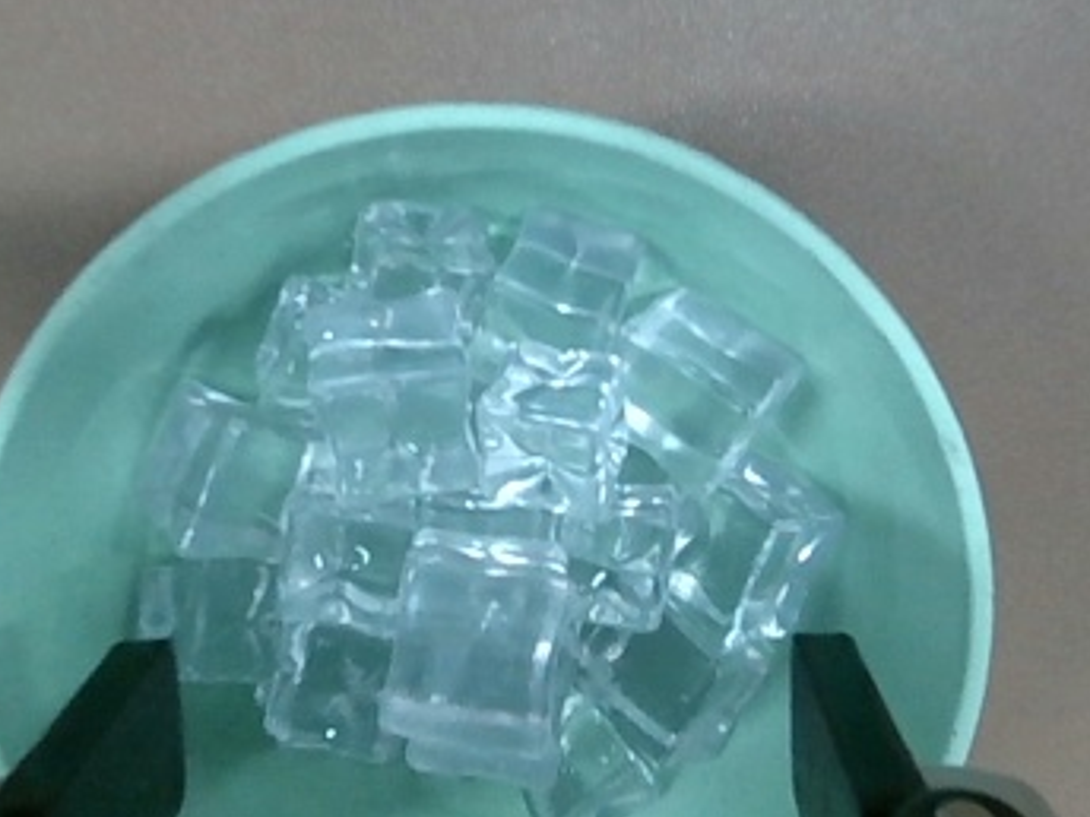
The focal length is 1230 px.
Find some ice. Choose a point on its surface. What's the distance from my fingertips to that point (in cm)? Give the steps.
Where the fingertips would meet: pixel (484, 679), depth ~ 16.4 cm
Ice: pixel (476, 669), depth ~ 18.4 cm
Ahead = object depth - fingertip depth = 18.4 - 16.4 = 2.0 cm
Right of the fingertips ~ -0.2 cm
Down from the fingertips ~ 0.6 cm
Distance = sqrt(ahead**2 + right**2 + down**2) = sqrt(2.0**2 + (-0.2)**2 + 0.6**2) = 2.1 cm
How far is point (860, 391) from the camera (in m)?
0.169
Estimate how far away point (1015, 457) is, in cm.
21.2
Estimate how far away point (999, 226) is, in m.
0.208
